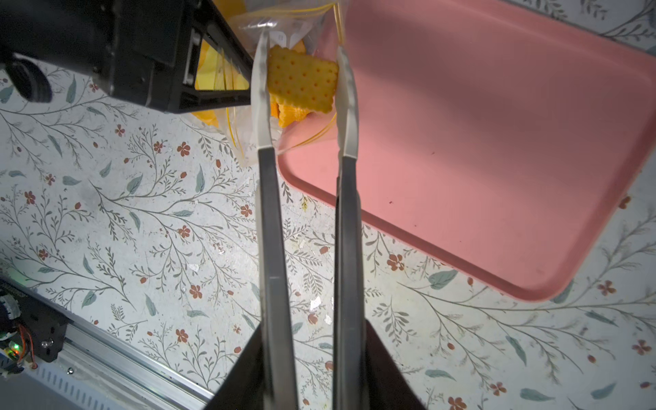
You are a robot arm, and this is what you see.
How far apart are the jaw tips and the pink tray at column 509, row 123? I need it in centimeters. Leave out the unit.
25.0
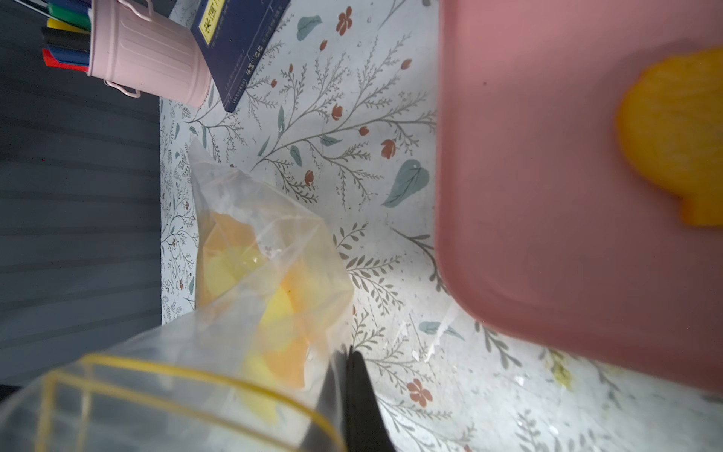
How far apart are the jaw tips and the pink tray at column 571, row 258? I need it in centimeters. Leave out the unit.
9.4
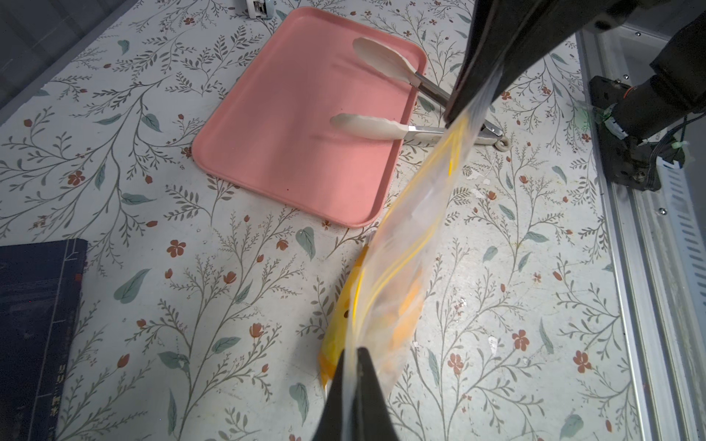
How far apart are the jaw tips and the pink tray at column 268, row 143? I need it in centimeters. Leave out the unit.
26.0
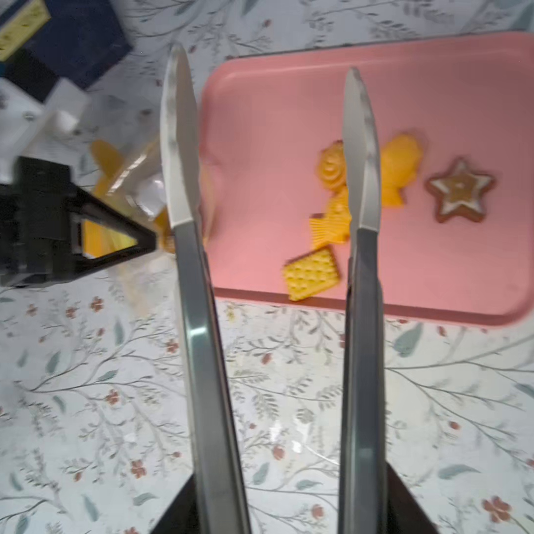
How far apart are the jaw tips and the pink tray at column 466, row 91? I need it in centimeters. Leave out the unit.
30.7
